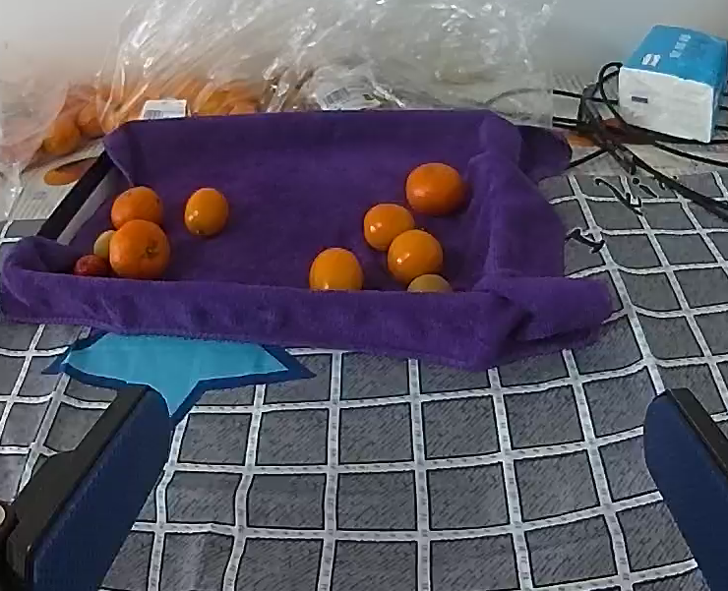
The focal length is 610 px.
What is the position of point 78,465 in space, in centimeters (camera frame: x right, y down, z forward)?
(-4.3, 2.7, 8.2)

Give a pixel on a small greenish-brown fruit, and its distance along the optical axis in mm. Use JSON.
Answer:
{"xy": [428, 284], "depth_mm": 344}

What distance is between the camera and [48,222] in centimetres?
41.5

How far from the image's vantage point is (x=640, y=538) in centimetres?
23.5

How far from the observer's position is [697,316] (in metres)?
0.32

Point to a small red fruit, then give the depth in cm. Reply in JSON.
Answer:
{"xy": [91, 265], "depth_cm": 39.3}

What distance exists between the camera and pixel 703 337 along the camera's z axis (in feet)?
1.02

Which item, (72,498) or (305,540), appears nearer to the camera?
(72,498)

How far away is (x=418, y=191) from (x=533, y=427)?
18.7cm

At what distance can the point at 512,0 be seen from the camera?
0.48 metres

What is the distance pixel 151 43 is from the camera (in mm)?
542

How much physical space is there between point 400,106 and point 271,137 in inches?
4.42

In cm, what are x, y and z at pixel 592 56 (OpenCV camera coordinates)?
(24.7, -25.6, 58.7)

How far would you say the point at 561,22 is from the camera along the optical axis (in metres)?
0.56

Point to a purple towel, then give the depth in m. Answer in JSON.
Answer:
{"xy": [249, 317], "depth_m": 0.347}

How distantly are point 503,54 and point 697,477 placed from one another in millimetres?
505

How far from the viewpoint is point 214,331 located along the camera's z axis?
357 millimetres

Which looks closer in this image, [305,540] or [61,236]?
[305,540]

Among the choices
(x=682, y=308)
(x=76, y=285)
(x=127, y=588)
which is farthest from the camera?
(x=76, y=285)

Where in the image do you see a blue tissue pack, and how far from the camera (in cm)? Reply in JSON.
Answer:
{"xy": [677, 86], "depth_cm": 44.0}

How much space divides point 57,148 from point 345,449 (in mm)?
455
